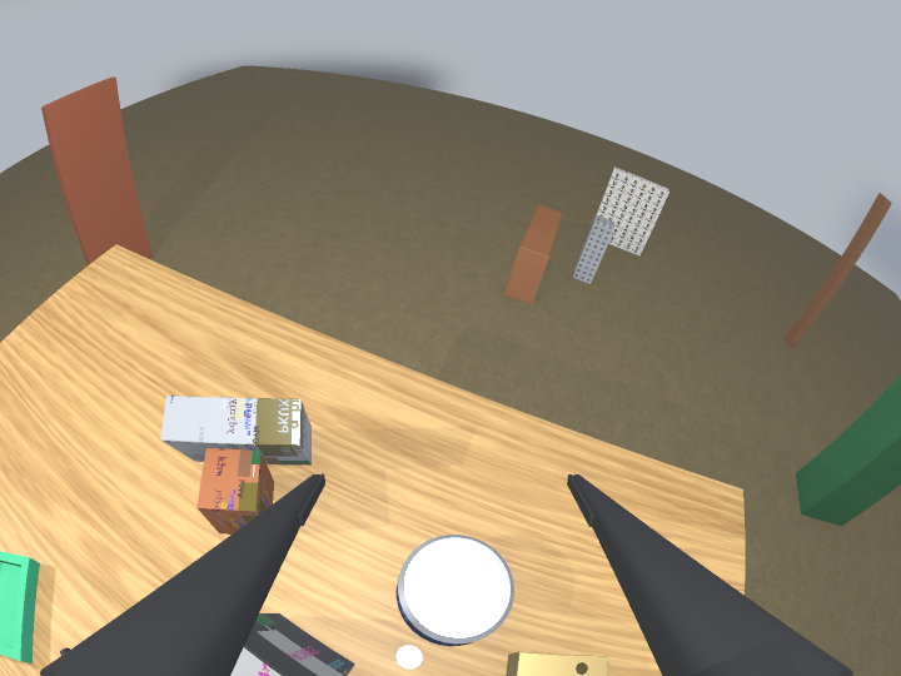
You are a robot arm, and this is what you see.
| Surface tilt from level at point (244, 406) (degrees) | 17 |
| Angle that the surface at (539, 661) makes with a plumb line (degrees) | 90 |
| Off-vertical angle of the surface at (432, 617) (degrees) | 90 |
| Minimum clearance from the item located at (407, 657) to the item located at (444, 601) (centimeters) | 0.8 |
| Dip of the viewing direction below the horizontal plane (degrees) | 45 |
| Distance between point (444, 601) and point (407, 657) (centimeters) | 5.7 |
